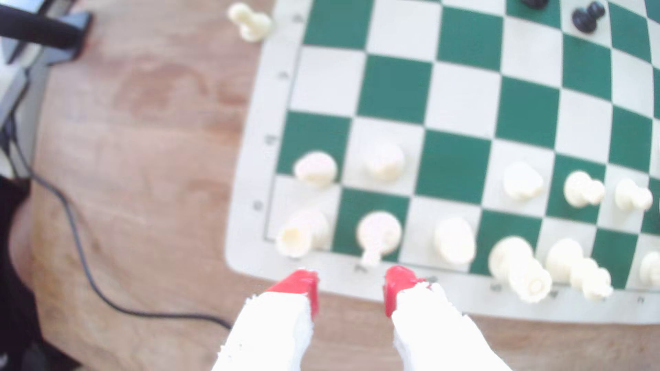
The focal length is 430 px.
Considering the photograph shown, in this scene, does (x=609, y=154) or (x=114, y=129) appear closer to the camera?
(x=609, y=154)

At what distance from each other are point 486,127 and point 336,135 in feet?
0.260

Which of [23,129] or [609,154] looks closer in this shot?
[609,154]

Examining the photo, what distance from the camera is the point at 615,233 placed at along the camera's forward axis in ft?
0.658

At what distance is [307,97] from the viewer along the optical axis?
0.222m

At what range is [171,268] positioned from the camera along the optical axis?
9.46 inches

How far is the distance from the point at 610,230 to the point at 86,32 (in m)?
0.388

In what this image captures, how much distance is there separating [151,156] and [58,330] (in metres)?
0.201

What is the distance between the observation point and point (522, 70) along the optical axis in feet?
0.669

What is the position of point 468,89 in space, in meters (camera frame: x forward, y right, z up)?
(0.209, 0.064, 0.055)

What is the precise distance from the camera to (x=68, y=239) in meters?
0.256

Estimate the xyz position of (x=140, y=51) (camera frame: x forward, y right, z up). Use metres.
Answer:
(0.236, -0.137, 0.096)

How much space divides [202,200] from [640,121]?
0.271 metres

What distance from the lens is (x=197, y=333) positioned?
0.794 feet

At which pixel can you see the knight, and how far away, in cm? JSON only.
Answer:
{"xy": [378, 231], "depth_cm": 21.1}

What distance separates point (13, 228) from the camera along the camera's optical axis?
26.8 centimetres

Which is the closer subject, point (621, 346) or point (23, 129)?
point (621, 346)

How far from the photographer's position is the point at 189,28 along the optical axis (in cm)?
23.0
